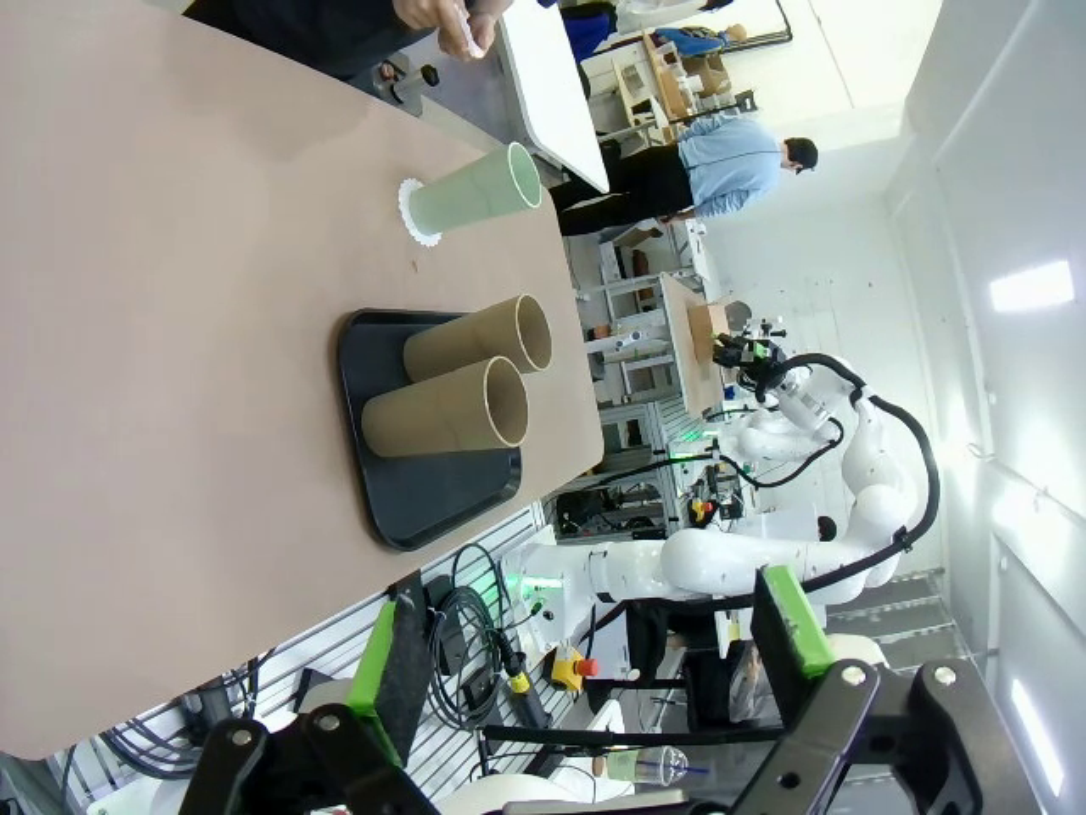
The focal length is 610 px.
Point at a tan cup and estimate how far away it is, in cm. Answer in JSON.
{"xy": [469, 408], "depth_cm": 54.9}
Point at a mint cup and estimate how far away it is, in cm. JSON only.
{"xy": [496, 185], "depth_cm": 69.5}
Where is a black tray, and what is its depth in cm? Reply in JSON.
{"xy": [419, 496], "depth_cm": 68.1}
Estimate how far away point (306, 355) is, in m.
0.560
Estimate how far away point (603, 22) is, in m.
2.971
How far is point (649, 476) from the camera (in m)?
2.608
